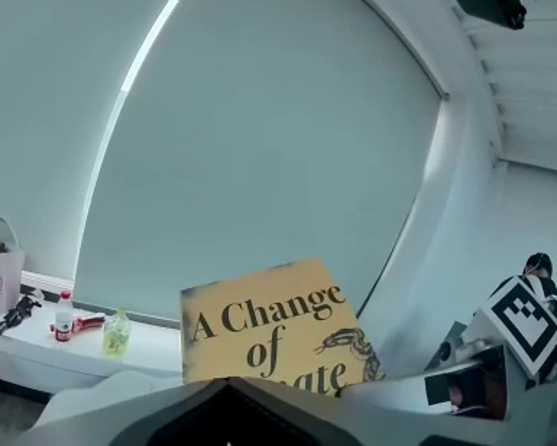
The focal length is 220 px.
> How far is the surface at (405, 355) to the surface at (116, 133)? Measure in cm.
223
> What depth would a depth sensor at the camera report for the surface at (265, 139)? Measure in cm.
90
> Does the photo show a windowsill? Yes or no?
Yes
